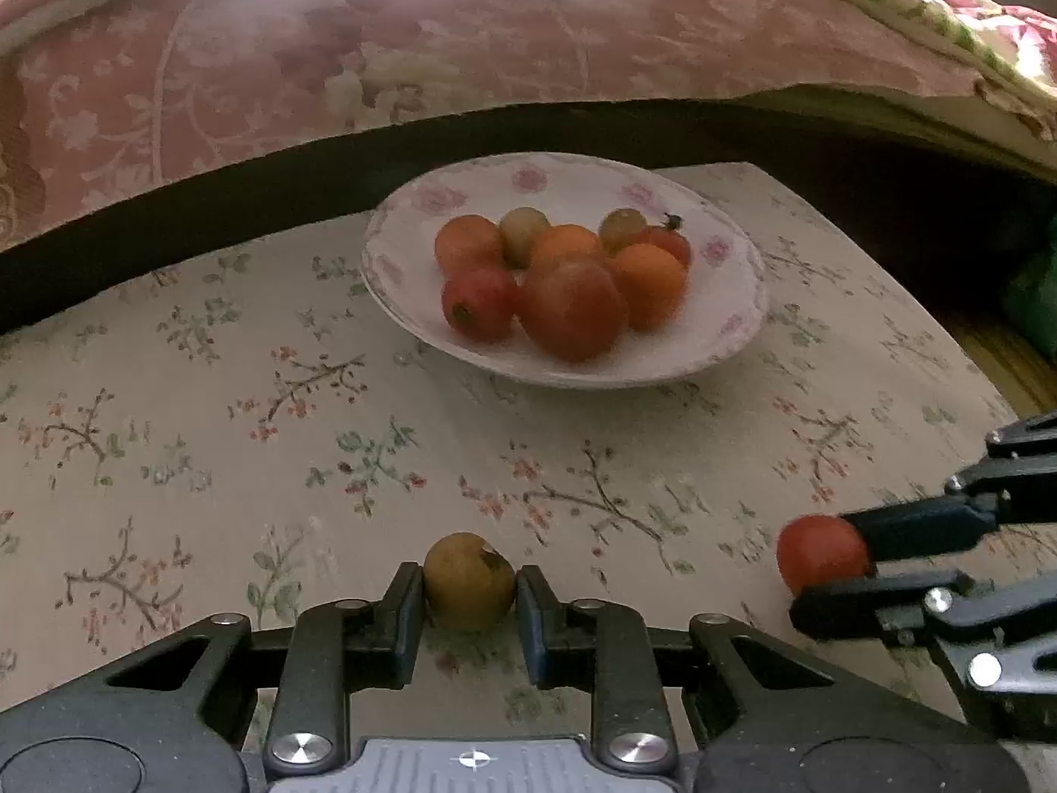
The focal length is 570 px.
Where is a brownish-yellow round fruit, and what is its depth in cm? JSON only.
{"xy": [470, 579], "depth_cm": 14.5}
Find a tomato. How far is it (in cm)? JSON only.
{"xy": [821, 552], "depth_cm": 13.9}
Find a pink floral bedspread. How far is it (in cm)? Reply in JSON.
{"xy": [247, 46], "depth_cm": 22.3}
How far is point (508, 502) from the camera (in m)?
0.193
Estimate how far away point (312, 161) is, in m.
0.275
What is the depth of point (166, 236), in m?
0.271
